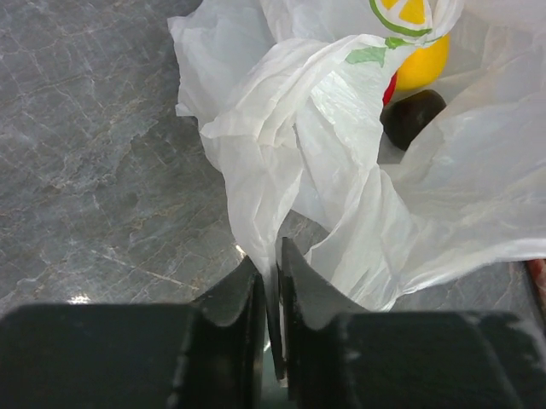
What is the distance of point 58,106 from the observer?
0.265 metres

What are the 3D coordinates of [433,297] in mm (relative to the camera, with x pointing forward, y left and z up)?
(395, -186, -110)

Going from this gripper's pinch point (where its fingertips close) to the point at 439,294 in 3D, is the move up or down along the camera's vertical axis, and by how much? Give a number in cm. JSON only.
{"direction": "down", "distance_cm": 8.8}

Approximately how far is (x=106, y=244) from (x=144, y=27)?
19.2 cm

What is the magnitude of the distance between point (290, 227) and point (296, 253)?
0.669 ft

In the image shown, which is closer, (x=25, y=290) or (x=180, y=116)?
(x=25, y=290)

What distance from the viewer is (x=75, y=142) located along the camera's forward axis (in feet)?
0.877

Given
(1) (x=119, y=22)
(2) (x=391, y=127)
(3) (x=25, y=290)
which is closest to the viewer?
(3) (x=25, y=290)

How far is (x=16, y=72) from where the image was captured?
0.840 ft

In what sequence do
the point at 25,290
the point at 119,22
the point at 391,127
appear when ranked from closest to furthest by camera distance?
the point at 25,290 → the point at 119,22 → the point at 391,127

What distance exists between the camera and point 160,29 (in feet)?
0.978

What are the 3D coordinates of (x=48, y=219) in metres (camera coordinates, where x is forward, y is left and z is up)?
(0.257, 0.179, -0.011)

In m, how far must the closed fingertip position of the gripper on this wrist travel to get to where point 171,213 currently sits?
0.170

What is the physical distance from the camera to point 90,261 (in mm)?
266

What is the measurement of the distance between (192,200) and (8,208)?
13.6 cm

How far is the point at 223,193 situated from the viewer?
31.0 cm

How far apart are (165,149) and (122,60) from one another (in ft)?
0.273

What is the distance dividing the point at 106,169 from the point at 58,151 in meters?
0.037

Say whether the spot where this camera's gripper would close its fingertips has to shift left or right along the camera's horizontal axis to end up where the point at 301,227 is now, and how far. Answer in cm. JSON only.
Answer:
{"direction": "right", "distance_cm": 2.5}

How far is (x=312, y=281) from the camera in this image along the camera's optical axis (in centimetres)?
9.8

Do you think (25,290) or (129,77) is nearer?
(25,290)

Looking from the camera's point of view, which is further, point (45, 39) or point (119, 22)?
point (119, 22)

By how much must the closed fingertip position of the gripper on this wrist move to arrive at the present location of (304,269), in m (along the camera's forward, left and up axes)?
(-0.040, -0.010, -0.002)

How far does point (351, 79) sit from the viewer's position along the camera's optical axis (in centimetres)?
19.1

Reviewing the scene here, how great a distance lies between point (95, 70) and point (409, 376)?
323 millimetres

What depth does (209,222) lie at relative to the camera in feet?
0.995

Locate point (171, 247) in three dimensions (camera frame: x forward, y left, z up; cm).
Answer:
(29.0, 9.2, -3.6)
